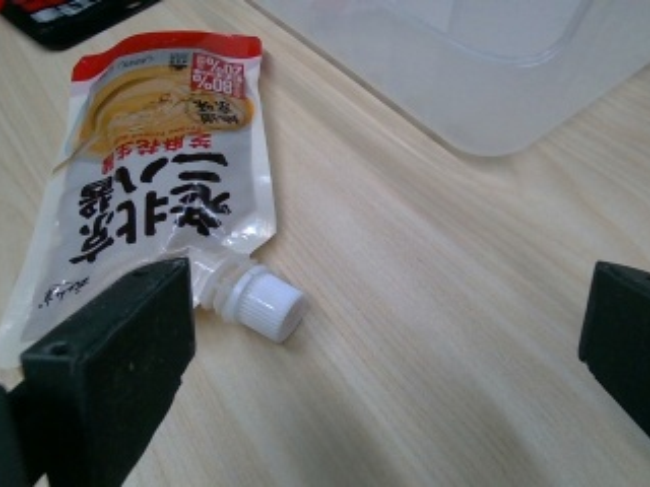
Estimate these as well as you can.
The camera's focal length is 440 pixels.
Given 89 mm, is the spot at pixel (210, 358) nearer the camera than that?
Nope

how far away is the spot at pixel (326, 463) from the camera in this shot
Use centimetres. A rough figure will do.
Approx. 12 cm

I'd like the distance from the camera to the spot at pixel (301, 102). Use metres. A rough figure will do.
Approx. 0.21 m

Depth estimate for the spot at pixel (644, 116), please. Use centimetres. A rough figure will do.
Approx. 18 cm

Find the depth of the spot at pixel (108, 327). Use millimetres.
Approx. 64 mm

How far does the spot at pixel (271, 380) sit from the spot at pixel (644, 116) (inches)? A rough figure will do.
Approx. 7 in

